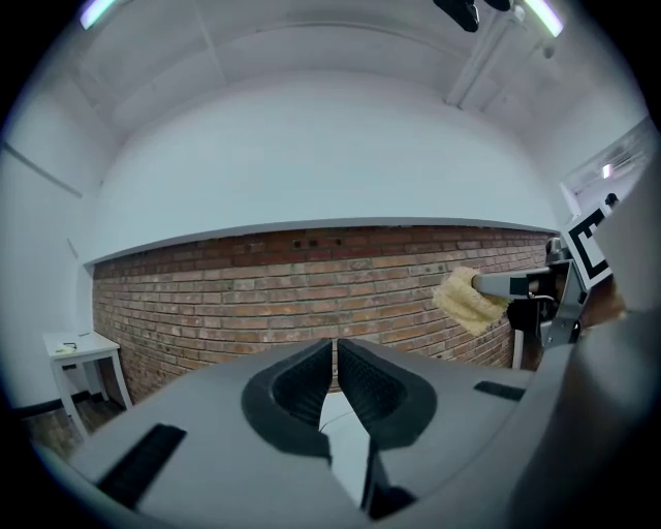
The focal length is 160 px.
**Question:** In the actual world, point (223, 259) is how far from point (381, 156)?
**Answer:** 92.1 centimetres

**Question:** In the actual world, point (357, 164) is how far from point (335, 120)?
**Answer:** 37.3 centimetres

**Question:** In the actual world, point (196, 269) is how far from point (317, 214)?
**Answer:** 67.3 centimetres

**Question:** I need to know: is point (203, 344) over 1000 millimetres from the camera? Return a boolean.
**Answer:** False

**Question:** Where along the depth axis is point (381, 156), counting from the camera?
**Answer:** 66.1 centimetres

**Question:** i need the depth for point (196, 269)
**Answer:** 64.4 centimetres

